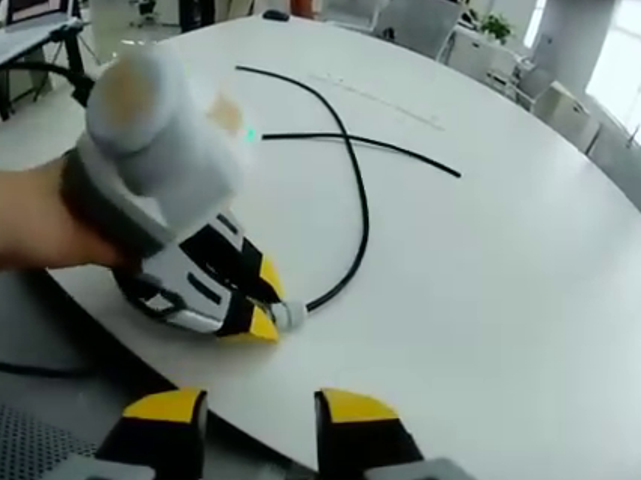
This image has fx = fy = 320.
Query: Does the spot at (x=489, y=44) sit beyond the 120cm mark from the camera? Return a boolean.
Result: True
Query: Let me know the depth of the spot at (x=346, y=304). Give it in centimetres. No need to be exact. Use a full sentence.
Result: The distance from the camera to the spot at (x=346, y=304) is 27cm.
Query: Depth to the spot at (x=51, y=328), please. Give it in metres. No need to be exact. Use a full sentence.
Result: The range from the camera to the spot at (x=51, y=328) is 0.19m.
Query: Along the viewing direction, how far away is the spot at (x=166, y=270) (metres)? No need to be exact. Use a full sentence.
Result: The distance between the lens and the spot at (x=166, y=270) is 0.14m.
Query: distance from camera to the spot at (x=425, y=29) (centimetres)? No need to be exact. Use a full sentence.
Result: Seen from the camera, the spot at (x=425, y=29) lies at a depth of 117cm.
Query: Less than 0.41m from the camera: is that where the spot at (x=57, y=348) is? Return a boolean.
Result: True
